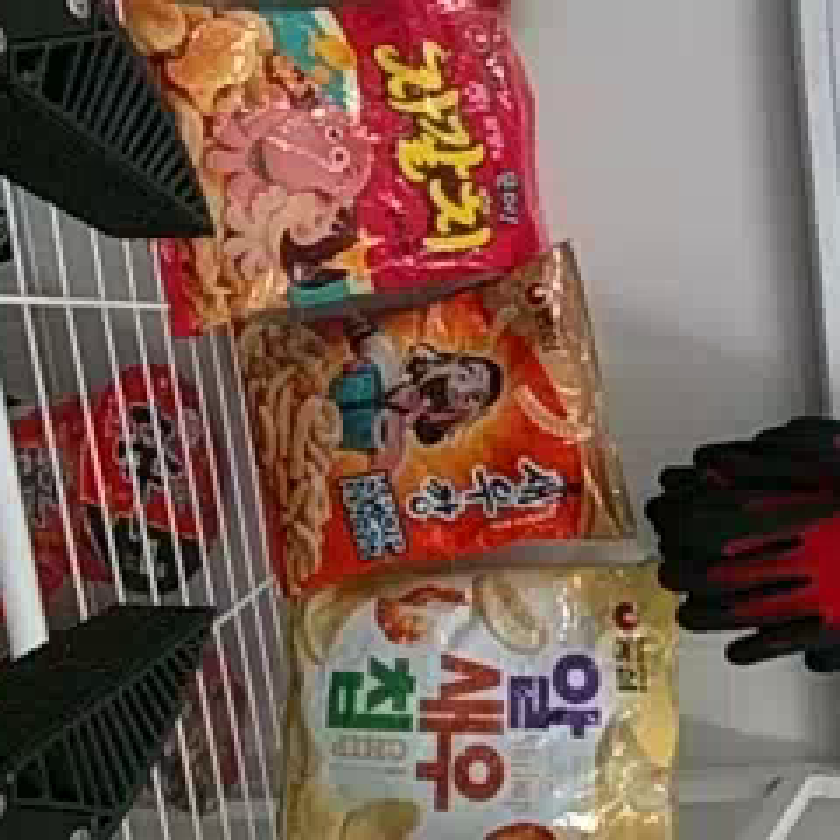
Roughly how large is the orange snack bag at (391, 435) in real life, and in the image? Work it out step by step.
Real size ≈ 20.2 cm
Edges: (262, 464), (597, 391)
Apparent size = sqrt((597 - 262)^2 + (464 - 391)^2) = 343 px
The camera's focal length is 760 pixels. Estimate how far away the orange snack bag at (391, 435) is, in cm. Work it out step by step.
Depth = focal length * real size / apparent size = 760 * 20.2 / 343 = 44.8 cm
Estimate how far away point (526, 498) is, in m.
0.431
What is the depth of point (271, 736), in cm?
52.8
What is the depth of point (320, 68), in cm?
38.9
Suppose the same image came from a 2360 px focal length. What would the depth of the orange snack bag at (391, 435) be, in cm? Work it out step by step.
Depth = focal length * real size / apparent size = 2360 * 20.2 / 343 = 139.0 cm
